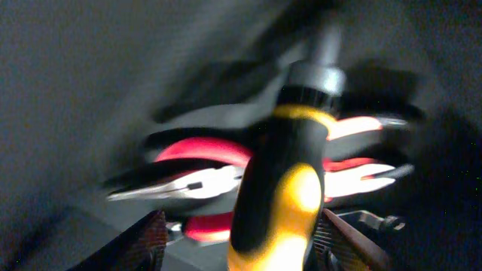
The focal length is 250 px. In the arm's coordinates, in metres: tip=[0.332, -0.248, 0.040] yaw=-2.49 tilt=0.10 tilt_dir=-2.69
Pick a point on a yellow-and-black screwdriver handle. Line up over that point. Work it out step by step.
Yellow-and-black screwdriver handle: pixel (279, 206)
Where the gripper would land: (233, 171)
Offset right in the picture ≈ 0.012 m
Offset up in the picture ≈ 0.016 m (as if seen from straight overhead; perspective puts the point's pixel below the landing spot)
Picture right, in the arm's axes = (cos(yaw), sin(yaw)) = (cos(-2.49), sin(-2.49)) = (-0.795, -0.606)
Picture up, in the arm's axes = (-sin(yaw), cos(yaw)) = (0.606, -0.795)
Move = offset right × picture right + offset up × picture up = 0.012 × (-0.795, -0.606) + 0.016 × (0.606, -0.795) = (0.000, -0.020) m
Target = tip + move = (0.332, -0.248) + (0.000, -0.020) = (0.332, -0.268) m
Distance to move = √(0.000² + (-0.020)²) = 0.02000 m
Lined up already (within 0.02 m)? 0.02000 ≥ 0.02, so no
